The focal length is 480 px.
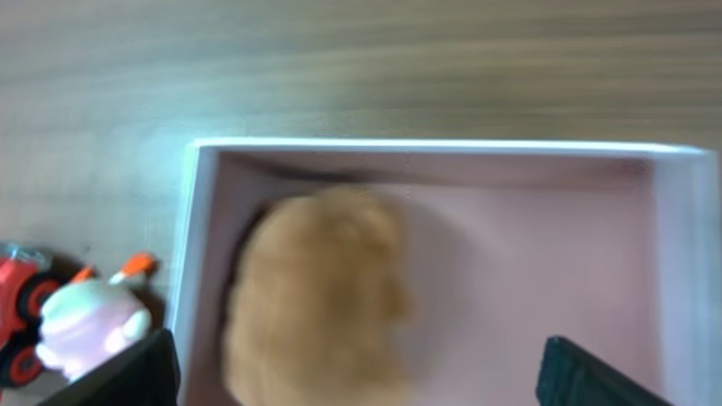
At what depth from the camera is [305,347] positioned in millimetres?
191

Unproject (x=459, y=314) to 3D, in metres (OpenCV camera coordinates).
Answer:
(0.053, 0.059, 0.257)

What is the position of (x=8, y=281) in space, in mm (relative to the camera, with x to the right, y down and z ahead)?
(-217, 48, 297)

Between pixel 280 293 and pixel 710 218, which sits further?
pixel 710 218

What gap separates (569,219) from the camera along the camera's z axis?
0.812ft

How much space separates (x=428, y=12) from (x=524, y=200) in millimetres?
128

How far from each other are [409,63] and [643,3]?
131mm

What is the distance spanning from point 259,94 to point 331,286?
0.164 m

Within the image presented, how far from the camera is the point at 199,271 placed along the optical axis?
205mm

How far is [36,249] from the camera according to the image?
0.343 metres

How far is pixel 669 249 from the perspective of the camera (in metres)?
0.234

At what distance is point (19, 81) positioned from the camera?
0.372m

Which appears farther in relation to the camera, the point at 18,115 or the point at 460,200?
the point at 18,115

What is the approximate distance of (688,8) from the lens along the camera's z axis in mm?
244

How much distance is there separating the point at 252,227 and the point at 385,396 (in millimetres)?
100

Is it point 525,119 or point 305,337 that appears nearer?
point 305,337

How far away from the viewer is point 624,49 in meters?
0.251

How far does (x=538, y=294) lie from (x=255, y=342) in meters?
0.144

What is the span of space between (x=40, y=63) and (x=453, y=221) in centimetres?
34.1

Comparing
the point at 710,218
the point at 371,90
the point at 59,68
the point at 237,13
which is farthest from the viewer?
the point at 59,68

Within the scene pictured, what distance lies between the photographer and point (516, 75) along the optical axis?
26.5 centimetres

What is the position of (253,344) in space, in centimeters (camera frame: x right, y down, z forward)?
(-4.4, 5.8, 19.9)

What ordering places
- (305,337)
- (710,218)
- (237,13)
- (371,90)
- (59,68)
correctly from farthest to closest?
(59,68), (237,13), (371,90), (710,218), (305,337)
